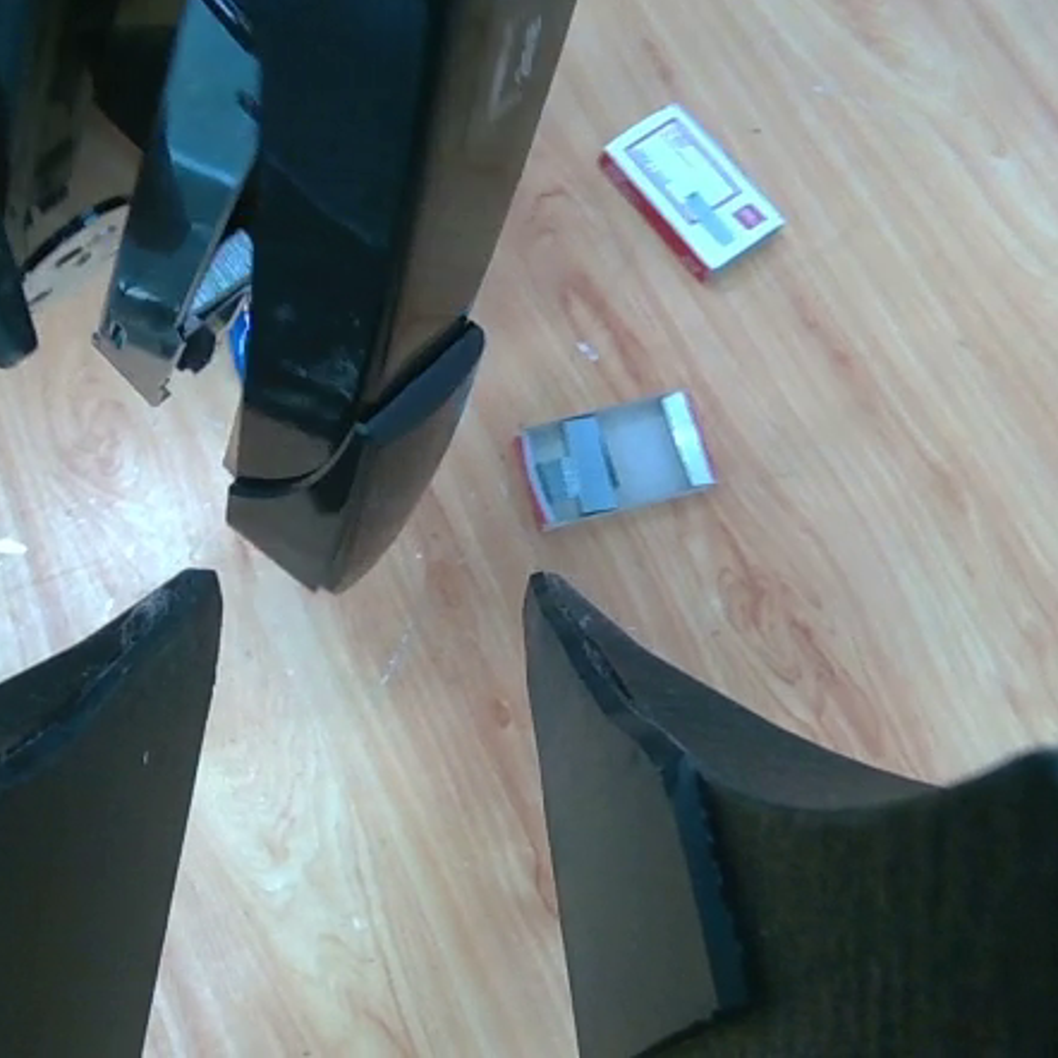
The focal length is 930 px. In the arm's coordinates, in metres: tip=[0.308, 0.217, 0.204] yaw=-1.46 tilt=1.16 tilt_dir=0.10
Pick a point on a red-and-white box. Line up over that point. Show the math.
Red-and-white box: at (673, 173)
Spot straight below the gripper: (375, 689)
Offset right in the image ~ 0.119 m
Offset up in the image ~ 0.203 m
Image right, in the arm's axes = (cos(yaw), sin(yaw)) = (cos(-1.46), sin(-1.46)) = (0.111, -0.994)
Image up, in the arm's axes = (-sin(yaw), cos(yaw)) = (0.994, 0.111)
Move = offset right * image right + offset up * image up = 0.119 * (0.111, -0.994) + 0.203 * (0.994, 0.111) = (0.215, -0.096) m
New position = tip + move = (0.308, 0.217) + (0.215, -0.096) = (0.523, 0.121) m
Length of the move = sqrt(0.215**2 + (-0.096)**2) = 0.235 m
Lined up already (within 0.02 m)? 0.235 >= 0.02, so no
